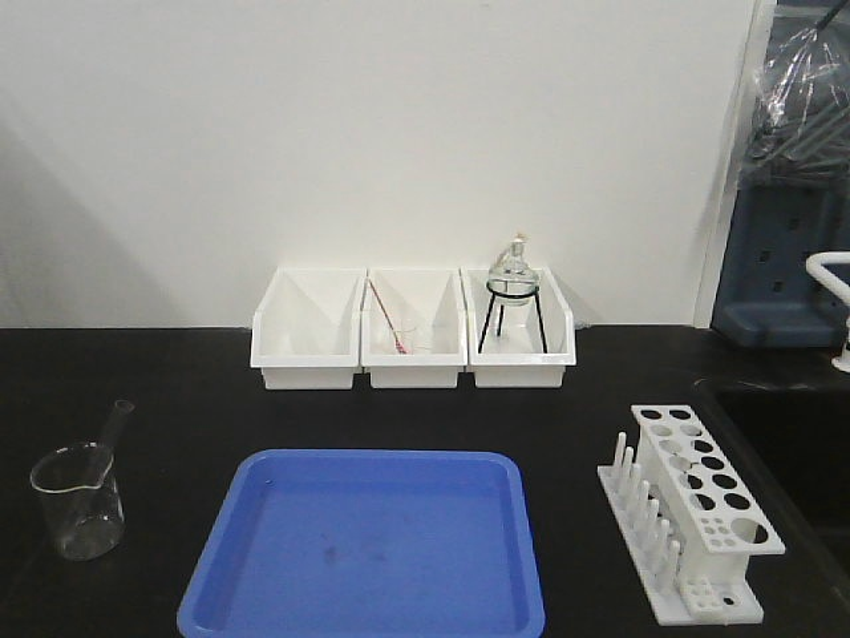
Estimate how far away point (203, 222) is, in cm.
109.2
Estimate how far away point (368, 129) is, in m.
1.028
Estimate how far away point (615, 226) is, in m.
1.099
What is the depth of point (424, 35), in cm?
97.5
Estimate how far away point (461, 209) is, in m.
1.083
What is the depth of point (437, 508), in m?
0.760
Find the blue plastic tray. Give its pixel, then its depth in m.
(292, 529), 0.727 m
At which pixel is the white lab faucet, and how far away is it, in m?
(817, 263), 0.953 m
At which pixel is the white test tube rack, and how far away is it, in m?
(695, 520), 0.613 m
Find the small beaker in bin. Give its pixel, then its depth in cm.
(399, 338), 107.1 cm
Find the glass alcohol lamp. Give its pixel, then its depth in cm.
(509, 279), 102.7 cm
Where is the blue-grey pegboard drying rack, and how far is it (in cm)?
(792, 204), 106.2 cm
